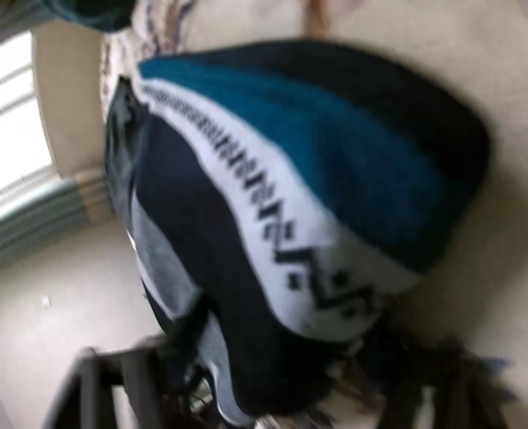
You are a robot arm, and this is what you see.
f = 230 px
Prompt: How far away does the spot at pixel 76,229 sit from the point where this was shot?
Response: Around 196 cm.

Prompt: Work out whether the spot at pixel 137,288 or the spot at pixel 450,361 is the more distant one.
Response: The spot at pixel 137,288.

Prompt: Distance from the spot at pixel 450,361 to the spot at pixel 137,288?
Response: Around 241 cm.

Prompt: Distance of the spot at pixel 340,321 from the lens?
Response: Around 7 cm.

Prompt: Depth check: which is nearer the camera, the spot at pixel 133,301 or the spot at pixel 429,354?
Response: The spot at pixel 429,354.

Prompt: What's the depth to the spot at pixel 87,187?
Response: Around 180 cm.

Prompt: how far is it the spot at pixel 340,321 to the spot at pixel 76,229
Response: Around 286 cm.

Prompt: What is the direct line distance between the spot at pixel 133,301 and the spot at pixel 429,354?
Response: Around 235 cm.

